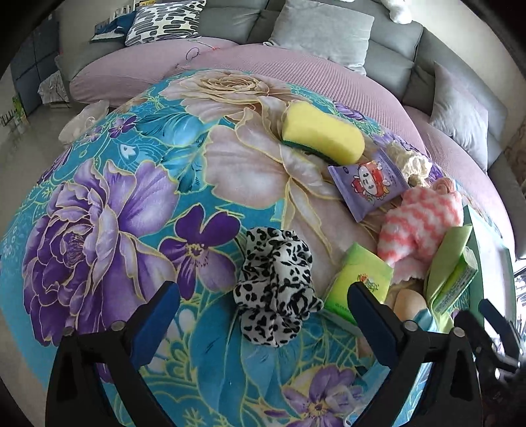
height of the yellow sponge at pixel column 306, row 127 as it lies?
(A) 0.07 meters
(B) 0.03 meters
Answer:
B
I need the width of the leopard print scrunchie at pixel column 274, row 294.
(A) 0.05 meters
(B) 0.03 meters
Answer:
A
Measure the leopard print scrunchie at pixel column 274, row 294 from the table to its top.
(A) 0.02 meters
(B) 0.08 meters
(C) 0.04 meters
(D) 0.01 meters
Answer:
C
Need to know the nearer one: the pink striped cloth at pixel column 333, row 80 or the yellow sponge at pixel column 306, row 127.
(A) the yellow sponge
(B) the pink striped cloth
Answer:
A
